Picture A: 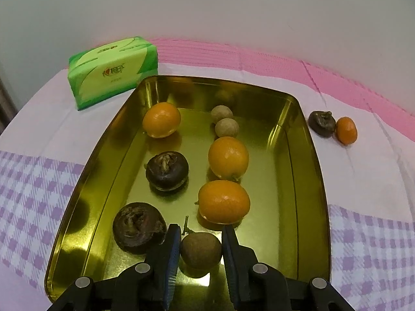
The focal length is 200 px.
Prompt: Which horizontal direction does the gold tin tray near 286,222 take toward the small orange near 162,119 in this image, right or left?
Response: left

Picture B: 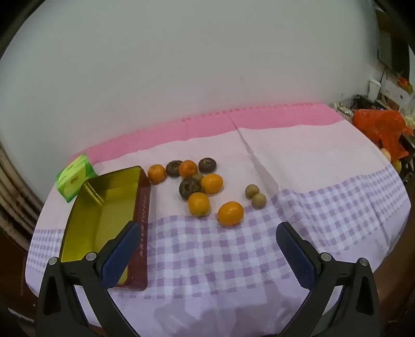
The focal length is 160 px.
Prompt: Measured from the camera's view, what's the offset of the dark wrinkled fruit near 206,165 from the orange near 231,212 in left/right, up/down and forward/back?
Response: left 37 mm / up 75 mm / forward 98 mm

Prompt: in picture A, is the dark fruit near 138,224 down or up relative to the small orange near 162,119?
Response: down

